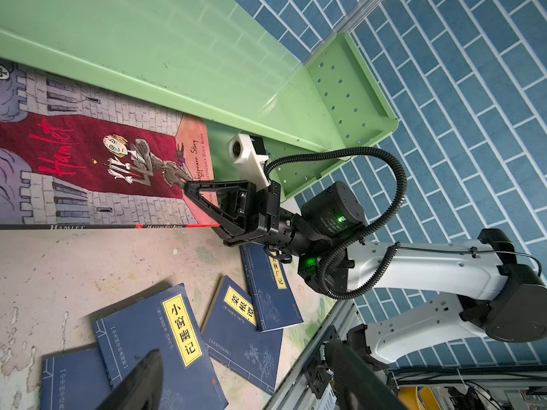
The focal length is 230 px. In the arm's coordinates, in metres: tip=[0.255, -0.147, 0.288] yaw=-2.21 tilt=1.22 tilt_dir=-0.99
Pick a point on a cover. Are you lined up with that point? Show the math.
Cover: pixel (75, 380)
Going straight down, the gripper lands at: (79, 385)
Error right in the image ≈ -0.005 m
Error up in the image ≈ 0.004 m
Image right, in the arm's axes = (cos(yaw), sin(yaw)) = (cos(-2.21), sin(-2.21)) = (-0.597, -0.803)
Image up, in the arm's axes = (-sin(yaw), cos(yaw)) = (0.803, -0.597)
Move = error right · image right + error up · image up = -0.005 · (-0.597, -0.803) + 0.004 · (0.803, -0.597) = (0.006, 0.002) m
Goal = tip + move = (0.255, -0.147) + (0.006, 0.002) = (0.261, -0.145) m
Distance to move = √(0.006² + 0.002²) = 0.006 m
Lined up (within 0.02 m)? 0.006 < 0.02, so yes
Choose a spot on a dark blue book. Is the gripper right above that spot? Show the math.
Dark blue book: pixel (157, 323)
Going straight down, the gripper lands at: (79, 385)
Error right in the image ≈ 0.071 m
Error up in the image ≈ 0.070 m
Image right, in the arm's axes = (cos(yaw), sin(yaw)) = (cos(-2.21), sin(-2.21)) = (-0.597, -0.803)
Image up, in the arm's axes = (-sin(yaw), cos(yaw)) = (0.803, -0.597)
Move = error right · image right + error up · image up = 0.071 · (-0.597, -0.803) + 0.070 · (0.803, -0.597) = (0.014, -0.099) m
Goal = tip + move = (0.255, -0.147) + (0.014, -0.099) = (0.269, -0.246) m
Distance to move = √(0.014² + (-0.099)²) = 0.100 m
Lined up (within 0.02 m)? 0.100 ≥ 0.02, so no
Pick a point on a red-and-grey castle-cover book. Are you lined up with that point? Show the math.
Red-and-grey castle-cover book: pixel (79, 155)
Going straight down, the gripper lands at: (79, 385)
Error right in the image ≈ -0.088 m
Error up in the image ≈ 0.162 m
Image right, in the arm's axes = (cos(yaw), sin(yaw)) = (cos(-2.21), sin(-2.21)) = (-0.597, -0.803)
Image up, in the arm's axes = (-sin(yaw), cos(yaw)) = (0.803, -0.597)
Move = error right · image right + error up · image up = -0.088 · (-0.597, -0.803) + 0.162 · (0.803, -0.597) = (0.183, -0.026) m
Goal = tip + move = (0.255, -0.147) + (0.183, -0.026) = (0.438, -0.173) m
Distance to move = √(0.183² + (-0.026)²) = 0.185 m
Lined up (within 0.02 m)? 0.185 ≥ 0.02, so no
